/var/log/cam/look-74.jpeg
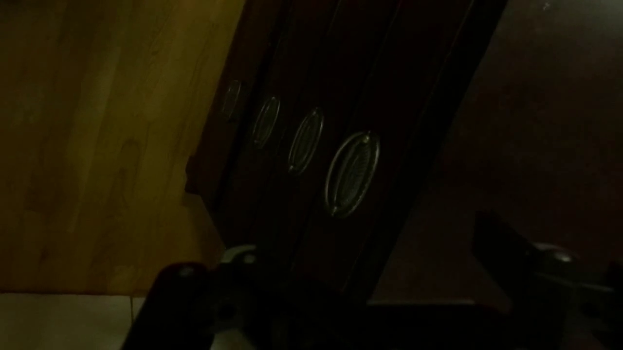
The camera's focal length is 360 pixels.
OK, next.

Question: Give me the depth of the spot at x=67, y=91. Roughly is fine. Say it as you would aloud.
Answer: Eighty-six centimetres

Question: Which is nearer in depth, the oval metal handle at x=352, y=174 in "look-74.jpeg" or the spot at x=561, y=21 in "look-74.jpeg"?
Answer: The spot at x=561, y=21 in "look-74.jpeg"

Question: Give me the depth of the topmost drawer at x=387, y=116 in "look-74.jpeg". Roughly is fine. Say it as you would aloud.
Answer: Thirty-seven centimetres

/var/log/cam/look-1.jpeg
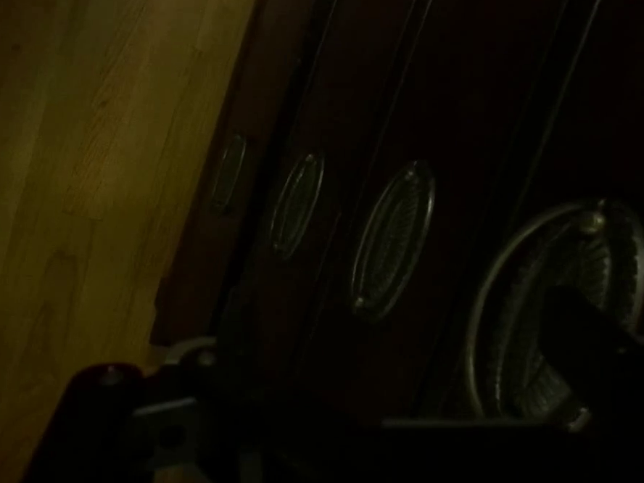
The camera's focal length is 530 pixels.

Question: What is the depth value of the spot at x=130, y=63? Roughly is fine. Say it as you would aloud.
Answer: Seventy-nine centimetres

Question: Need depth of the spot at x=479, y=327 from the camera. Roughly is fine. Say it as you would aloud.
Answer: Twenty-four centimetres

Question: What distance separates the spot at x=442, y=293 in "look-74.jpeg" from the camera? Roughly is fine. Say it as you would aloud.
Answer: Thirty centimetres

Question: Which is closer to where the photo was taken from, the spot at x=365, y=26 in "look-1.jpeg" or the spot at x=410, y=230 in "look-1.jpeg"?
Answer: The spot at x=410, y=230 in "look-1.jpeg"

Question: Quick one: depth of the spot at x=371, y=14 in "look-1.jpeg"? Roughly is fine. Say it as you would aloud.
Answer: Forty-four centimetres

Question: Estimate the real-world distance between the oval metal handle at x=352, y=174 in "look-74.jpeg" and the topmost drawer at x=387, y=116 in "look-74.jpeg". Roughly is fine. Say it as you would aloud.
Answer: Seven centimetres

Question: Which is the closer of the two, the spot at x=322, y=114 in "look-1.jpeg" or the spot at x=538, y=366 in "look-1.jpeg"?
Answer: The spot at x=538, y=366 in "look-1.jpeg"

